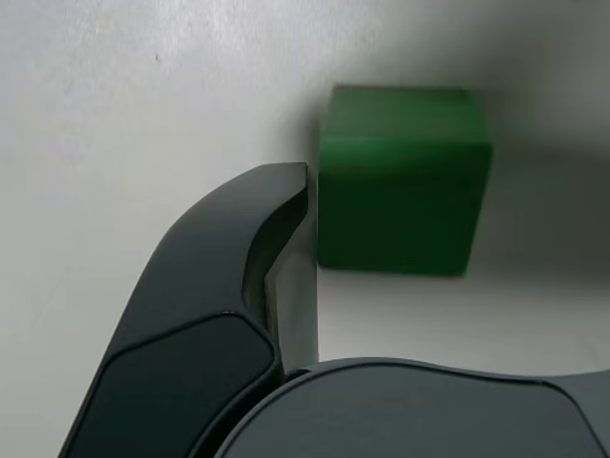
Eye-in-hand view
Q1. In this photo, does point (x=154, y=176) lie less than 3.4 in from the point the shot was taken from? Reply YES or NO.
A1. NO.

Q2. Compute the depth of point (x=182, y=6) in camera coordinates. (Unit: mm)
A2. 135 mm.

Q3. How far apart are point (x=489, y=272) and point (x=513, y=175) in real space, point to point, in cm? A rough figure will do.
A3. 4 cm.

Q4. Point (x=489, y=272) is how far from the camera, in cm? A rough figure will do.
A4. 17 cm.

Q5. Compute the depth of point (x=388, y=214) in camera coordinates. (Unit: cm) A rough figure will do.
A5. 12 cm.

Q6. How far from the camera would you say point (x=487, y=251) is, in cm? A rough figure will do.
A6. 17 cm.

